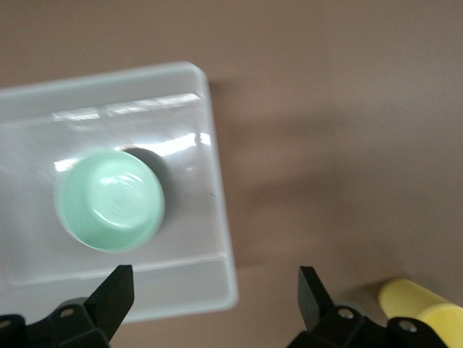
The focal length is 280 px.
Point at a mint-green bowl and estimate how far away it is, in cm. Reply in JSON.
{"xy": [110, 196], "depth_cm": 36.6}
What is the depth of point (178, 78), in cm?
27.6
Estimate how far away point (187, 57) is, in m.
0.345
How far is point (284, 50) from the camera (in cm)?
34.6
